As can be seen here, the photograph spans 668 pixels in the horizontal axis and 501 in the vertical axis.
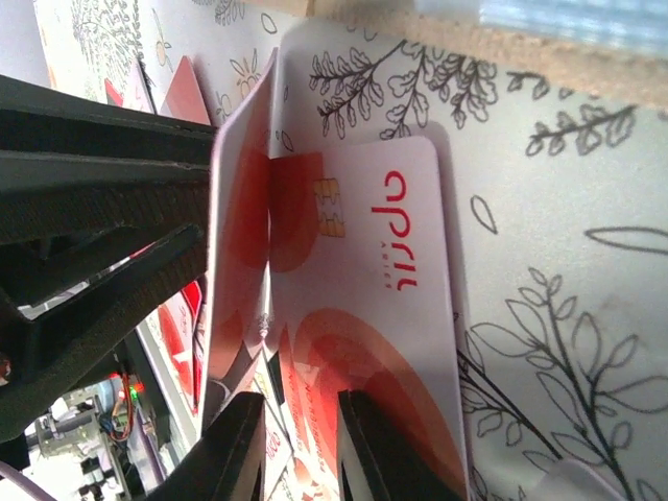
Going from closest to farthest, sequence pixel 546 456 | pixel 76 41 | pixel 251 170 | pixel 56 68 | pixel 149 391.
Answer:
pixel 546 456, pixel 251 170, pixel 76 41, pixel 149 391, pixel 56 68

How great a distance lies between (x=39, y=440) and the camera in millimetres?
2769

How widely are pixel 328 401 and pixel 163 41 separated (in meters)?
0.122

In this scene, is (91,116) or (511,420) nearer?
(511,420)

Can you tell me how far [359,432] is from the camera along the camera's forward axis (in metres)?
0.072

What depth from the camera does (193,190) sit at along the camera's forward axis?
87mm

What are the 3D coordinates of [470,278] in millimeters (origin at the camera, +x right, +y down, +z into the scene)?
(19, 4, 66)

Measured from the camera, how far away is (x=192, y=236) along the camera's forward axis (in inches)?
3.90

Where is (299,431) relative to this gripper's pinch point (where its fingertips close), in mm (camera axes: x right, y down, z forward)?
(-4, 17, 31)

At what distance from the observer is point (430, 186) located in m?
0.066

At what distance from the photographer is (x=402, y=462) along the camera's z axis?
62mm

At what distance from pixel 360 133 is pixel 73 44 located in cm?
28.2

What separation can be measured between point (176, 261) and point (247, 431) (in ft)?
0.142

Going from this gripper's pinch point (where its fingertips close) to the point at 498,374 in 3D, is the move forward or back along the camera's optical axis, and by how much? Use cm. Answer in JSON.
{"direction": "back", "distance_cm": 2.9}

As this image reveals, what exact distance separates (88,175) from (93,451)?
3317 mm

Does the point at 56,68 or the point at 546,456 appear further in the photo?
the point at 56,68

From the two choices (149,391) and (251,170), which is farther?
(149,391)

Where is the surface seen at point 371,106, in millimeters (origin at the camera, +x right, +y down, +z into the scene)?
(6, -23, 73)

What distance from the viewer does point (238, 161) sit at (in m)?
0.077

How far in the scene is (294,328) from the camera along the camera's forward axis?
10.9cm

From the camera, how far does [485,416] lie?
70 millimetres

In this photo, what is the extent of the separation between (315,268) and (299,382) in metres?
0.037

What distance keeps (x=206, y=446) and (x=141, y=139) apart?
0.069 m

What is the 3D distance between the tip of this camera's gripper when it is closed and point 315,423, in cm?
2.3

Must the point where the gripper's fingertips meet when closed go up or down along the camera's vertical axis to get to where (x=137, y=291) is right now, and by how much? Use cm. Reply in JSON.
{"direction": "up", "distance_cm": 2.6}

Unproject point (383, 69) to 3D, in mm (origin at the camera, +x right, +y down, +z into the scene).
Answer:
(7, -27, 69)

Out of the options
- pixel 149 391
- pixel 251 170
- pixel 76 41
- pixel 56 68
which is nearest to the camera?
pixel 251 170
